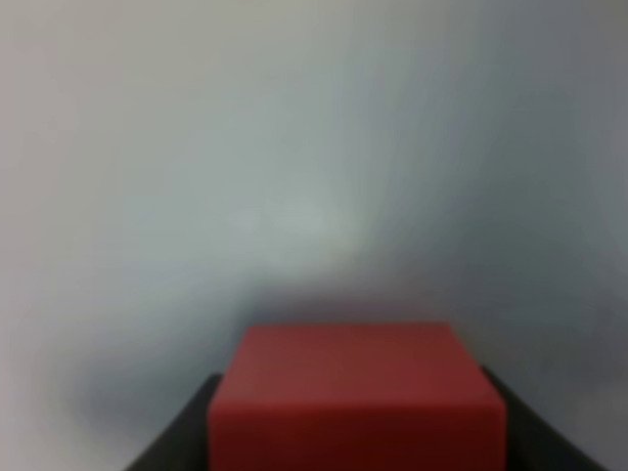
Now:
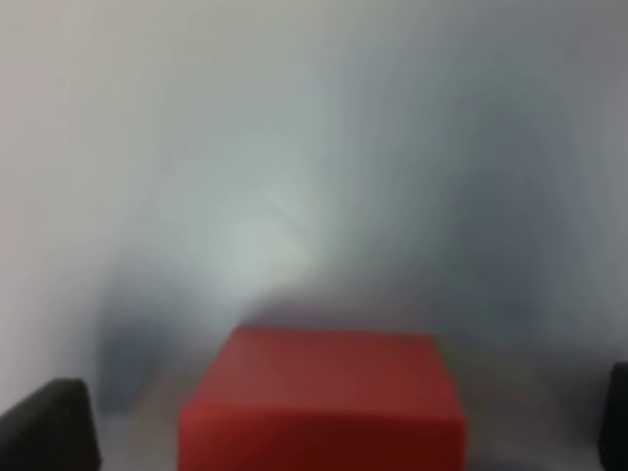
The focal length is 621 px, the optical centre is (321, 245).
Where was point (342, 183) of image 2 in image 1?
[345, 198]
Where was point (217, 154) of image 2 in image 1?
[220, 185]
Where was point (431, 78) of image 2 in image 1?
[420, 81]
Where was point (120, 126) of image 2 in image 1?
[124, 171]
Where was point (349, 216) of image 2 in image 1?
[357, 229]
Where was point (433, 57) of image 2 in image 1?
[419, 60]
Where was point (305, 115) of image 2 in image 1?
[300, 135]
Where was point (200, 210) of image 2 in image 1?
[211, 242]
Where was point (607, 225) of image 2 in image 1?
[623, 205]
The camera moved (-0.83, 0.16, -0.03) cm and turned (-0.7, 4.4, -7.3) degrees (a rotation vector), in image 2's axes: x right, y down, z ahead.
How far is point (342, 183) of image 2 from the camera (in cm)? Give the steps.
In image 1: (345, 198)
Lens distortion: small
Corrected for the turn = (345, 198) rotated by (0.7, -4.4, 7.3) degrees = (304, 191)
Disparity in x = 304 - 342 = -38 px
Pixels from centre = 304 - 321 = -17 px
Depth = (focal length × move right - pixels from centre × move ahead) / disparity = (621 × (-0.83) - (-17) × (-0.03)) / (-38) = (-515.43 - 0.51) / (-38) = -515.94 / (-38) = 13.6 cm
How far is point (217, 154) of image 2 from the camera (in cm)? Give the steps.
In image 1: (220, 185)
Lens distortion: small
Corrected for the turn = (220, 185) rotated by (0.7, -4.4, 7.3) degrees = (179, 161)
Disparity in x = 179 - 217 = -38 px
Pixels from centre = 179 - 321 = -142 px
Depth = (focal length × move right - pixels from centre × move ahead) / disparity = (621 × (-0.83) - (-142) × (-0.03)) / (-38) = (-515.43 - 4.26) / (-38) = -519.69 / (-38) = 13.7 cm
